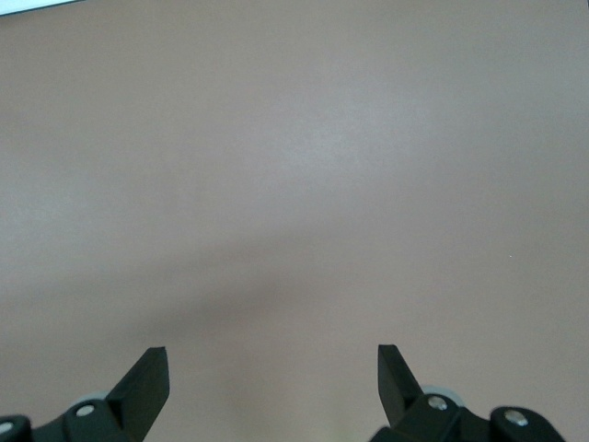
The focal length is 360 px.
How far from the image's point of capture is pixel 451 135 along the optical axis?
2.042 ft

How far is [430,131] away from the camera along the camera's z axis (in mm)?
622

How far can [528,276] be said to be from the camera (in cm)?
64.7

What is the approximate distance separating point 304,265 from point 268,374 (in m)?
0.215

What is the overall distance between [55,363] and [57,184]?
13.11 inches

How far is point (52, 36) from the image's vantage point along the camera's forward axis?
23.90 inches

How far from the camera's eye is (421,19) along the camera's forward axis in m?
0.604

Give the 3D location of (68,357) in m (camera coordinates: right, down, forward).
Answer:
(-0.426, 0.253, 0.658)

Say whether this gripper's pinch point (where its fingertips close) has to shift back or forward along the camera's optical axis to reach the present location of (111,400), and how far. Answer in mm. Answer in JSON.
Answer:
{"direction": "back", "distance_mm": 49}

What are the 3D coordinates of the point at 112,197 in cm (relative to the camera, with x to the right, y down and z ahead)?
(-33.0, -4.5, 63.5)

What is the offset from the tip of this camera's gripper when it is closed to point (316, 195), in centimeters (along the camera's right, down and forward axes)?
(4.5, -10.8, 47.8)

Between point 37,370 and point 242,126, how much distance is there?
594 millimetres

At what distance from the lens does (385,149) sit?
626mm

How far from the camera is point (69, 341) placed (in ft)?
2.147

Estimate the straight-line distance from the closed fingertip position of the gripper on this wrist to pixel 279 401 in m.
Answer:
0.570

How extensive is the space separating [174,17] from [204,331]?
55.8 centimetres

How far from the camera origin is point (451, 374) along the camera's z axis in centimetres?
66.3

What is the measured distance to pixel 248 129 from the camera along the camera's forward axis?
62.3 centimetres

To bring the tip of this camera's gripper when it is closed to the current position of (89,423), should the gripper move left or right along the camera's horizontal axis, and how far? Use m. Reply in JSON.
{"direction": "left", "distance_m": 0.048}

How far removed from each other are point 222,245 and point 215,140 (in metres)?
0.187

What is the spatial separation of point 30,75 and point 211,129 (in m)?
0.326

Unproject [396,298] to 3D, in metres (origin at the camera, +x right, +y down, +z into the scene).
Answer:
(0.183, 0.140, 0.654)
